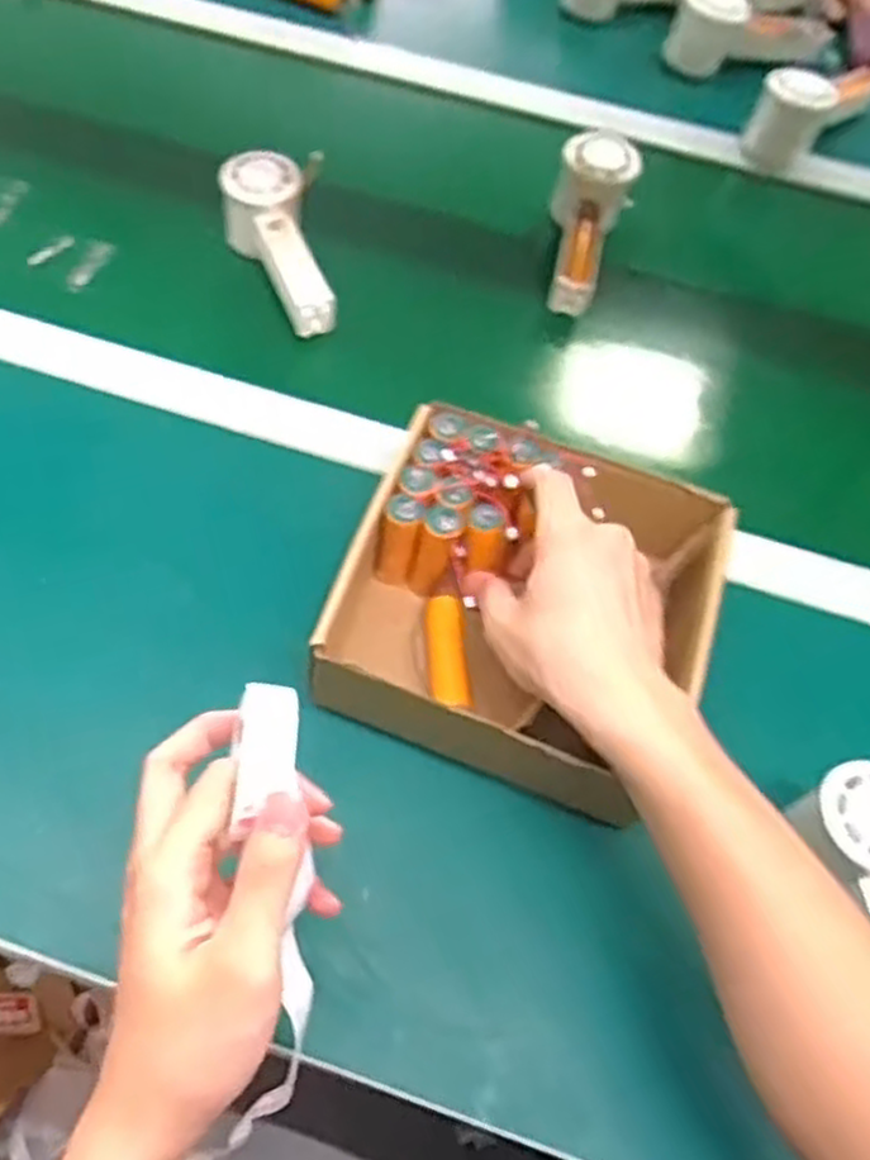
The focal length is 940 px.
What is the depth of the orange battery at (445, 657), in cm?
55.7
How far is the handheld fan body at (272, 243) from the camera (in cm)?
69.7
